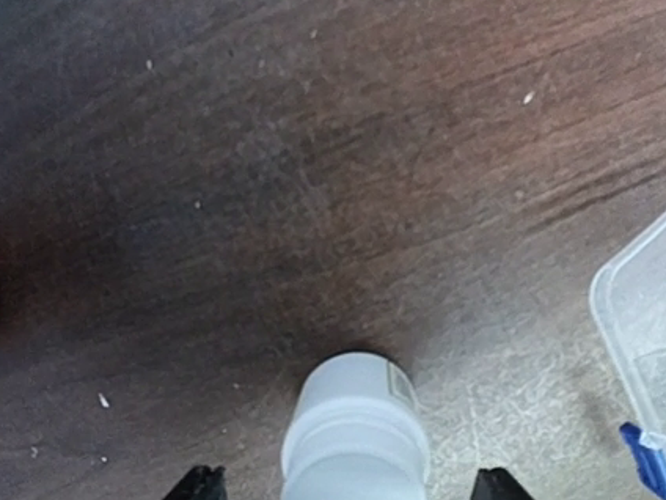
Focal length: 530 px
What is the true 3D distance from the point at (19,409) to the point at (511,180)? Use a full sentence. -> The point at (511,180) lies at a distance from the point at (19,409) of about 17.8 cm.
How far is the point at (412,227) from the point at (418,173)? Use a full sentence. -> In the real scene, the point at (412,227) and the point at (418,173) are separated by 1.5 cm, point to point.
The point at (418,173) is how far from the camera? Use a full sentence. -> The camera is separated from the point at (418,173) by 14.6 cm.
